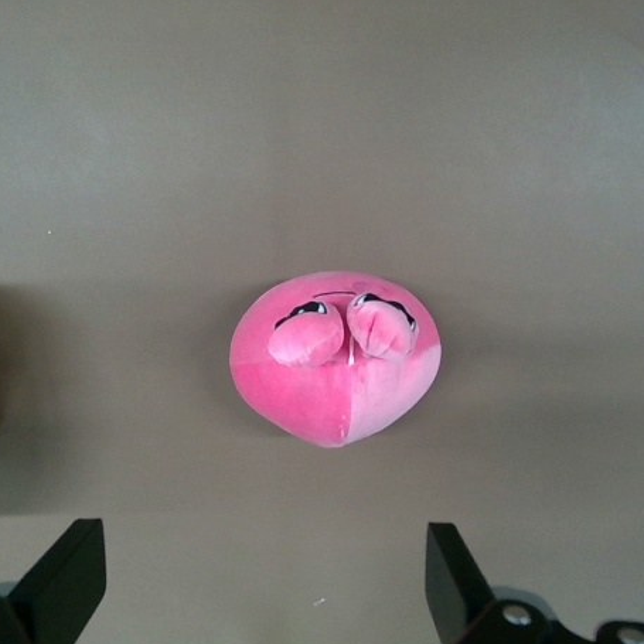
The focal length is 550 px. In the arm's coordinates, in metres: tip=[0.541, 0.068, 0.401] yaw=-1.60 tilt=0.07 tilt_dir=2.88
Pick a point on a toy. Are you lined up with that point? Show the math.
Toy: at (334, 353)
Going straight down, the gripper lands at: (294, 363)
Error right in the image ~ 0.029 m
Error up in the image ~ 0.005 m
Image right, in the arm's axes = (cos(yaw), sin(yaw)) = (cos(-1.60), sin(-1.60)) = (-0.029, -1.000)
Image up, in the arm's axes = (-sin(yaw), cos(yaw)) = (1.000, -0.029)
Move = error right * image right + error up * image up = 0.029 * (-0.029, -1.000) + 0.005 * (1.000, -0.029) = (0.004, -0.029) m
New position = tip + move = (0.541, 0.068) + (0.004, -0.029) = (0.545, 0.039) m
Length of the move = sqrt(0.004**2 + (-0.029)**2) = 0.029 m
Lined up (within 0.02 m)? 0.029 >= 0.02, so no
